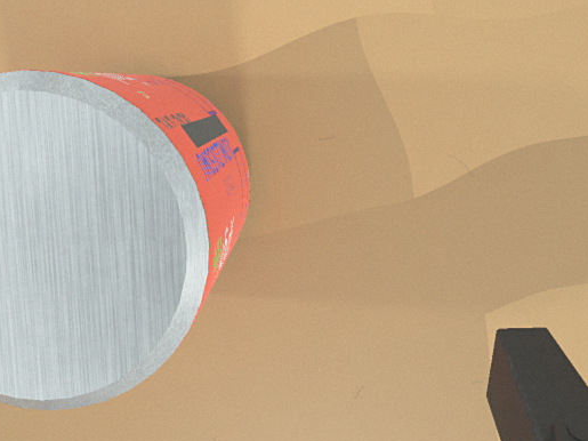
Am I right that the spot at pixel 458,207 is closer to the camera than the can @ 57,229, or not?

no

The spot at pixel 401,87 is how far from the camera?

about 266 millimeters

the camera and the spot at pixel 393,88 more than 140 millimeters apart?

yes

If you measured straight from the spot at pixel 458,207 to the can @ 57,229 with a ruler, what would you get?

about 149 millimeters

